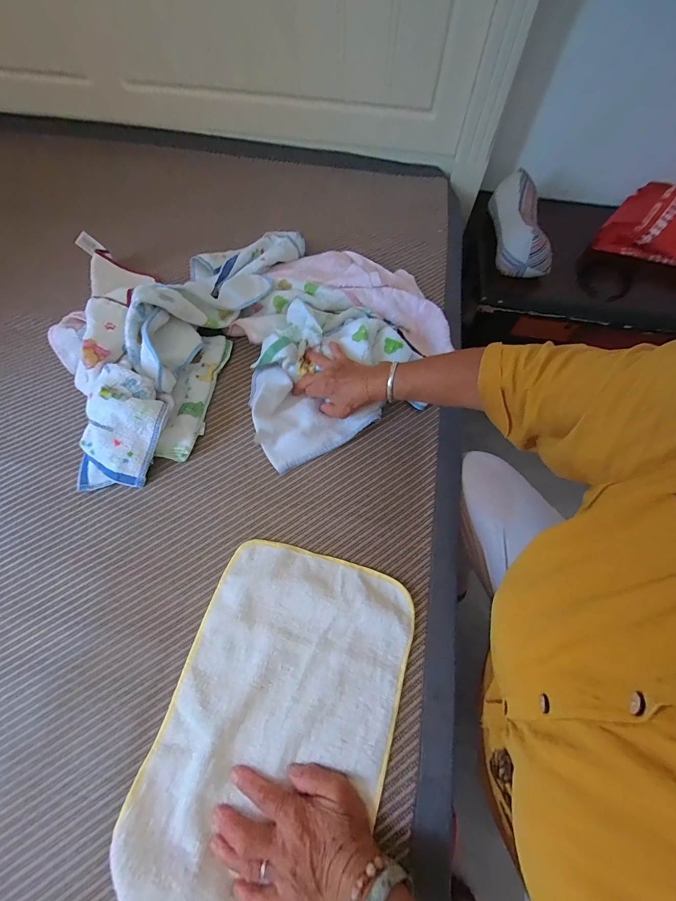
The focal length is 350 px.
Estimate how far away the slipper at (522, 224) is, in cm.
82.3
